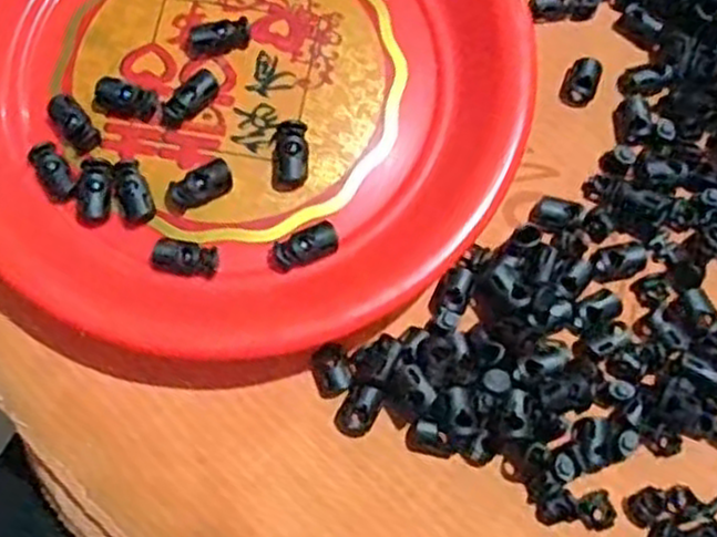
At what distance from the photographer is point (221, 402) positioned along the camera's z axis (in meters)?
0.351

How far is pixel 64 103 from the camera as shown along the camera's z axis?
357mm

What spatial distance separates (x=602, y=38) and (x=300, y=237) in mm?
183

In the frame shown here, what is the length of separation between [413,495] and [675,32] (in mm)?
246

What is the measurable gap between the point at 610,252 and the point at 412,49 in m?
0.126

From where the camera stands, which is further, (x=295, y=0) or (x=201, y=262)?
(x=295, y=0)

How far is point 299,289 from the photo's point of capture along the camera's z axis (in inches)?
13.72

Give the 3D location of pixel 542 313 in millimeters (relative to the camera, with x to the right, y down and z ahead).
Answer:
(77, 18, 364)

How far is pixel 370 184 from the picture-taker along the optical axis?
36.5 centimetres

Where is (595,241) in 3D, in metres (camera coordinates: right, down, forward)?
(0.104, -0.013, 0.382)

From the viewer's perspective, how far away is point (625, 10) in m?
0.411

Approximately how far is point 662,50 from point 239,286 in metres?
0.230

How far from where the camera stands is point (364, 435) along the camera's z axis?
352 millimetres

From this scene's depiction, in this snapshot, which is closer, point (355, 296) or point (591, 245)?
point (355, 296)

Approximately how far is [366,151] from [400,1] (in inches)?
2.98

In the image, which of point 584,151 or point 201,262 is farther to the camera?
point 584,151

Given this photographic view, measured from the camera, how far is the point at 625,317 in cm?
37.3

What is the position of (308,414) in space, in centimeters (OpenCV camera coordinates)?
(-2.2, 6.1, 35.3)

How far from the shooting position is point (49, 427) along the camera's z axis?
1.158ft

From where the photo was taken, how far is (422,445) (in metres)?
0.354

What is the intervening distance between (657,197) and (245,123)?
0.183m
